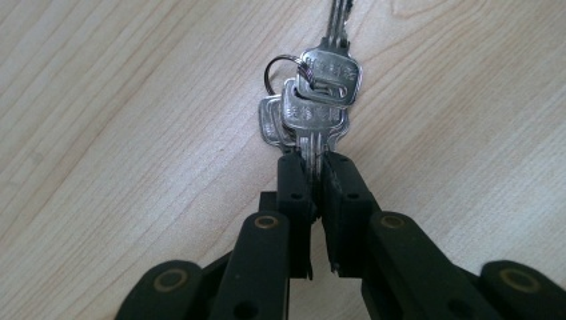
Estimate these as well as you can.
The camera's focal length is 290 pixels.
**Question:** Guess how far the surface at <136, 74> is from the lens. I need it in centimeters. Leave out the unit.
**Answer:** 11.9

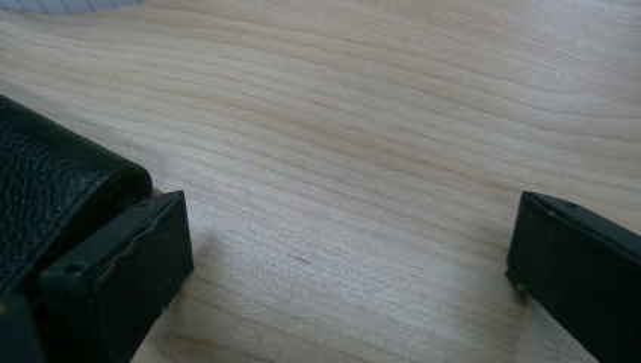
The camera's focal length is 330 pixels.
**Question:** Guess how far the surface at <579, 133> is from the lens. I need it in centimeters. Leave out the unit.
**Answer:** 11.5

